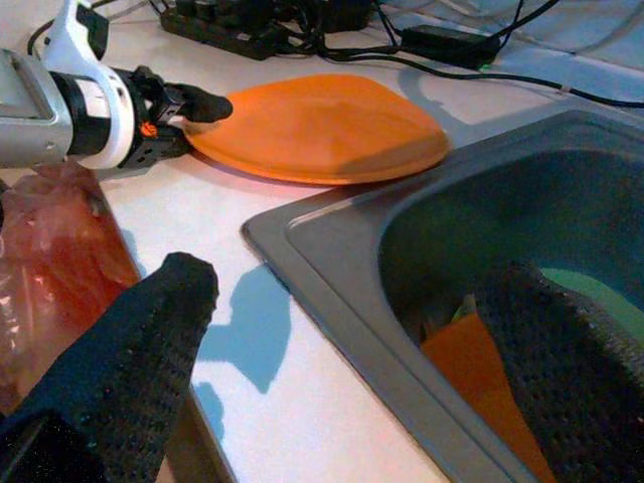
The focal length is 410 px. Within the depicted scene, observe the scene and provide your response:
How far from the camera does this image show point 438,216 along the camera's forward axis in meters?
0.33

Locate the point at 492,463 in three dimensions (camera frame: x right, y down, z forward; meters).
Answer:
(0.071, 0.089, 0.159)

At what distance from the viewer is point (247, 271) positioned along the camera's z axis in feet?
0.79

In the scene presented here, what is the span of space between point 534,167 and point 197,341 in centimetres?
37.2

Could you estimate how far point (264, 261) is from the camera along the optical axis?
247 millimetres

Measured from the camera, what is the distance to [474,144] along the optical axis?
36.9 cm

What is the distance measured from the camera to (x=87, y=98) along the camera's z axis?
0.24 m

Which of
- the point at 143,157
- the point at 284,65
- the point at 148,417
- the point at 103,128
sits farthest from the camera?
the point at 284,65

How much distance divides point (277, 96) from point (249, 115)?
0.155 ft

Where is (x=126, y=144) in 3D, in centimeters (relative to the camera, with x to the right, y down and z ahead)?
(-12.2, -6.1, 26.2)

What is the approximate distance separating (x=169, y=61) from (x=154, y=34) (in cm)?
14.3

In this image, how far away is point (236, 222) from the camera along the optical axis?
0.28 meters

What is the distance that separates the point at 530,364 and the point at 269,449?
0.12m

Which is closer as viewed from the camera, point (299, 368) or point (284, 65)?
point (299, 368)

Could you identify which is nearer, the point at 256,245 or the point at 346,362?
the point at 346,362

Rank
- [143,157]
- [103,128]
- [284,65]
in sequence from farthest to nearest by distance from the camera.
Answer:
[284,65], [143,157], [103,128]

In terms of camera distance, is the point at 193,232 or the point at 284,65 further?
the point at 284,65

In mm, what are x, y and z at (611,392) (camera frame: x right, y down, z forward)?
(47, 24, 63)

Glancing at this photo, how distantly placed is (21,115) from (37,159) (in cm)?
2.6

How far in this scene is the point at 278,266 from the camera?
0.794ft

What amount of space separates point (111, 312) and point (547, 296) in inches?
3.22

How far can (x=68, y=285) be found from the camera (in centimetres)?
42.4

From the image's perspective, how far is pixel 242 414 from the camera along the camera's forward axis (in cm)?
17.6
